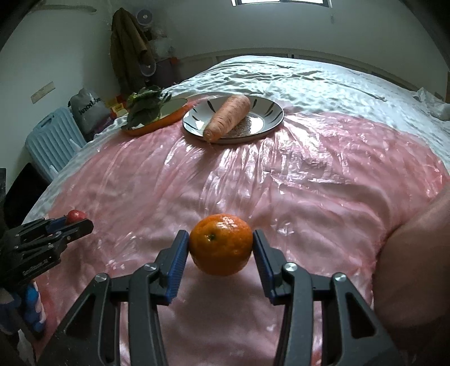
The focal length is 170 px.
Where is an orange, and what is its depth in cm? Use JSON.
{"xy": [221, 244], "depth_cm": 9.9}
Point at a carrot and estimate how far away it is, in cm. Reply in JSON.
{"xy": [228, 117], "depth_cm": 25.6}
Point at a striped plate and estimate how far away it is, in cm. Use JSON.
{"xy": [267, 113], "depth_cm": 31.8}
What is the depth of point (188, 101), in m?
0.394
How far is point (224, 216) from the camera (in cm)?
11.6
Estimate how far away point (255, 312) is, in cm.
10.1
